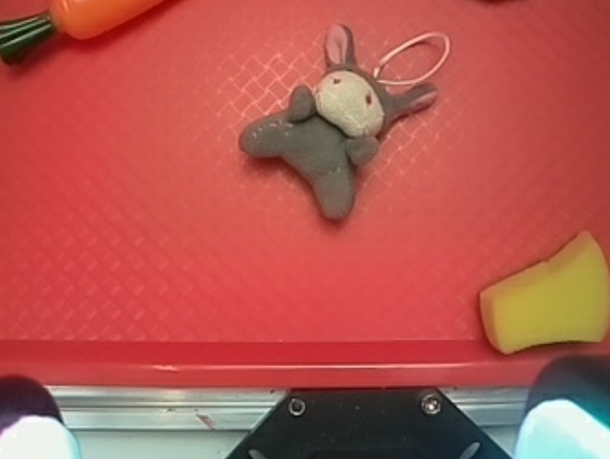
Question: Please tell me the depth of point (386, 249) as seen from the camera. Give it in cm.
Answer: approx. 29.2 centimetres

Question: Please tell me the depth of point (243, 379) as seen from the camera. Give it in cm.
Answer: approx. 27.9 centimetres

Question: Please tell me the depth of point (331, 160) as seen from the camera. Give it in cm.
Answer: approx. 26.4 centimetres

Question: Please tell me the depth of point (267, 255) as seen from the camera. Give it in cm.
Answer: approx. 29.1 centimetres

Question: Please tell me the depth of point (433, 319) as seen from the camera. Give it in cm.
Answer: approx. 29.2 centimetres

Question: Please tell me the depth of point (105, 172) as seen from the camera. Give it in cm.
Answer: approx. 29.2 centimetres

